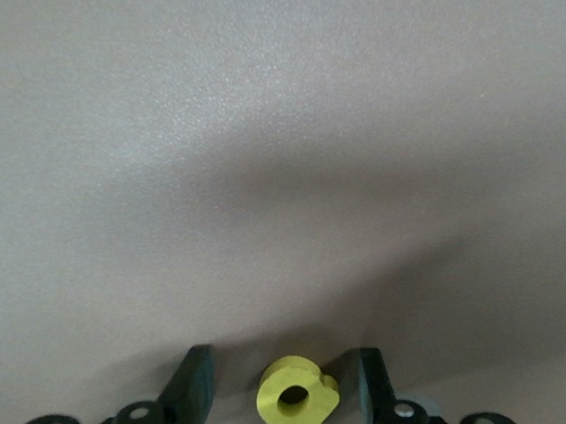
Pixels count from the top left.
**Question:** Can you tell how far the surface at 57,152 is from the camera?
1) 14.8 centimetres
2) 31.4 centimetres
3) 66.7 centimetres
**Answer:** 1)

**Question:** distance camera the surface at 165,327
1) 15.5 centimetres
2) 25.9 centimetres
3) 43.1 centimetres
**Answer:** 1)

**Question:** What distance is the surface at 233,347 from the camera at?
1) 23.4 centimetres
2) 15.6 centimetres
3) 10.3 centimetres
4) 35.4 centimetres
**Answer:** 2)

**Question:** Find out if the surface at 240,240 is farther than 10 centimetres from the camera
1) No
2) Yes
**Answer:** 2)

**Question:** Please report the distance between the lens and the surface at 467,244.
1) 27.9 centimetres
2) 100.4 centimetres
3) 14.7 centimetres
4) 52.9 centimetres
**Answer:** 3)

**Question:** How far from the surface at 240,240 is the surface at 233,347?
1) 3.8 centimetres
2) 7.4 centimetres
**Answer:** 1)

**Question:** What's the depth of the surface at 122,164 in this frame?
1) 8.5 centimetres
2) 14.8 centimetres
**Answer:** 2)

